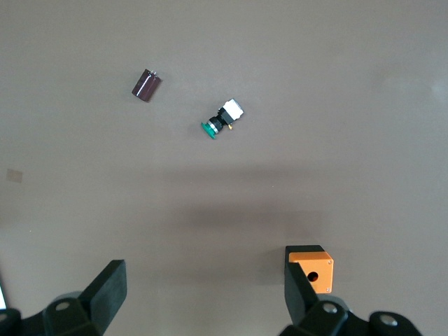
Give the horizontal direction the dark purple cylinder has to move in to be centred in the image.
right
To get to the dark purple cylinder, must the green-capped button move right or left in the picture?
left
